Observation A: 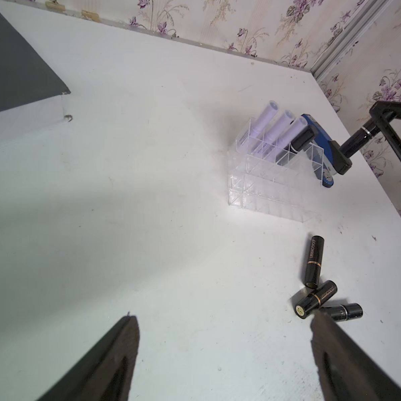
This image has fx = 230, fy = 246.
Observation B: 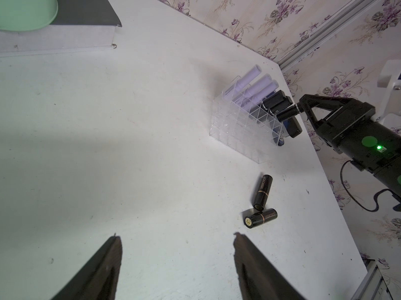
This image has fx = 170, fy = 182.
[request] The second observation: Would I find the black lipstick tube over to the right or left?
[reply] right
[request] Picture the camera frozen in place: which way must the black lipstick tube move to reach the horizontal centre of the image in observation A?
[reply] left
